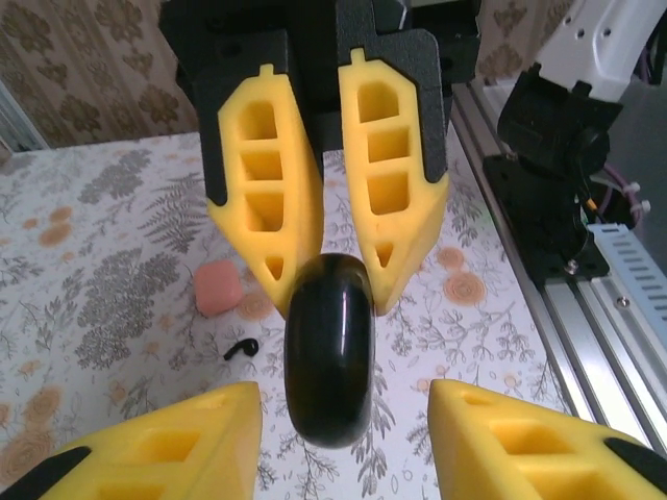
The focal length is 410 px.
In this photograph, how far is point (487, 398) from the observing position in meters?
0.077

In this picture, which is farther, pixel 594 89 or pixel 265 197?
pixel 594 89

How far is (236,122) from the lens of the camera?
0.107 meters

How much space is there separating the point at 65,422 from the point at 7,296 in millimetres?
196

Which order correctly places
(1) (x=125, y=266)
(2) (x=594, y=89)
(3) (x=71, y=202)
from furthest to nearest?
1. (3) (x=71, y=202)
2. (1) (x=125, y=266)
3. (2) (x=594, y=89)

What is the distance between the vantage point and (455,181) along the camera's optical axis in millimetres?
497

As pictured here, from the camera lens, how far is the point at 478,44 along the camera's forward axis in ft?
0.419

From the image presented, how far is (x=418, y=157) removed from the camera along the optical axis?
0.101 meters

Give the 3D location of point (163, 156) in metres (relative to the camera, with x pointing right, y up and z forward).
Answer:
(-0.262, 0.141, 0.609)

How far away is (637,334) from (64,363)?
51.4 cm

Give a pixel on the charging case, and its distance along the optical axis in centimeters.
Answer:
(217, 289), 39.6 centimeters

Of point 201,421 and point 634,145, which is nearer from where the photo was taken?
point 201,421

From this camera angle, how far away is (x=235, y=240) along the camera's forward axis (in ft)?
0.348

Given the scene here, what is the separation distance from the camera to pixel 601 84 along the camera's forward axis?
0.311 meters

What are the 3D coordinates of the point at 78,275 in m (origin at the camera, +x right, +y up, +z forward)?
(-0.294, -0.028, 0.458)

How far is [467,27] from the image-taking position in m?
0.128

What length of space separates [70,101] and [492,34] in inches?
27.09

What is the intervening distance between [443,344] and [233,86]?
300 millimetres
